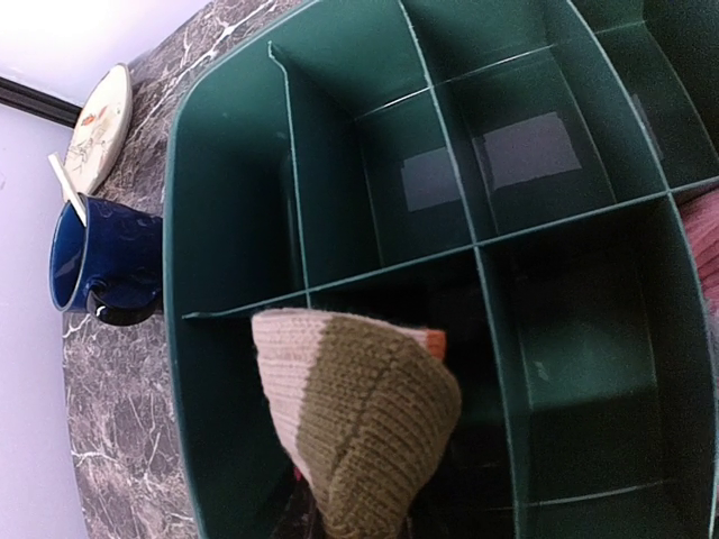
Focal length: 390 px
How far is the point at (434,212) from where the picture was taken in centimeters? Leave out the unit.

18.5

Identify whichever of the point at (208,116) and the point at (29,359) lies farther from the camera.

point at (29,359)

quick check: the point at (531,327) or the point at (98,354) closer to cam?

point at (531,327)

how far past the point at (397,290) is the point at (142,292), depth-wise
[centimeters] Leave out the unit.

9.2

